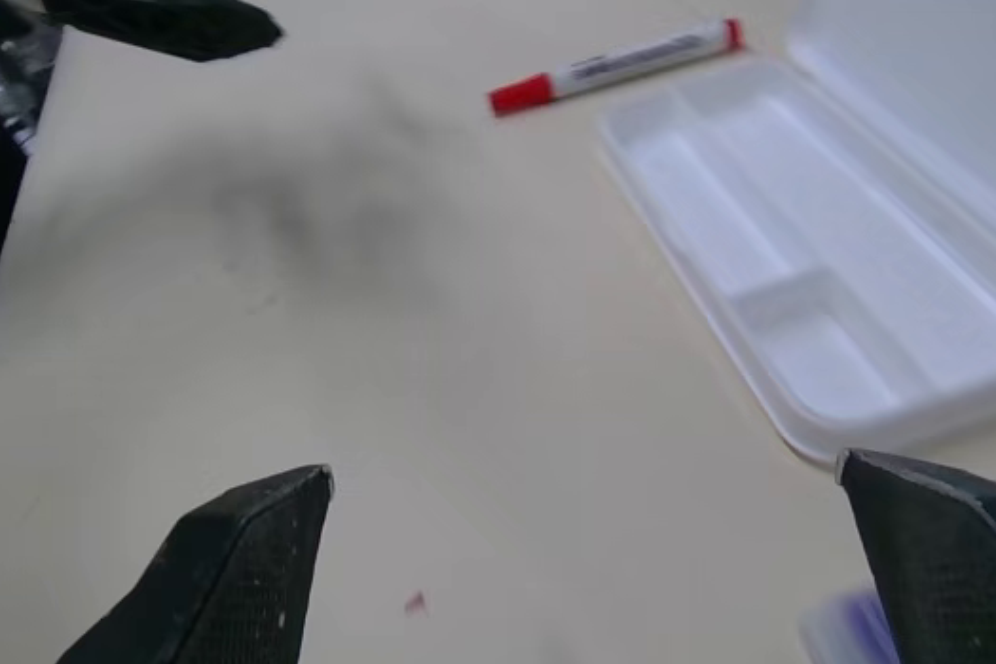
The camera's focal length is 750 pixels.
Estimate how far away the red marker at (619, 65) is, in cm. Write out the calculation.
True span ~ 13.2 cm
Edges: (492, 102), (740, 31)
Span in pixels = sqrt((740 - 492)**2 + (102 - 31)**2) = 258 px
Depth = focal length * true span / span in pixels = 750 * 13.2 / 258 = 38.4 cm
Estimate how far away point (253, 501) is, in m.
0.082
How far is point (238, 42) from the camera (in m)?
0.281
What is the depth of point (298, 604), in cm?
9.0
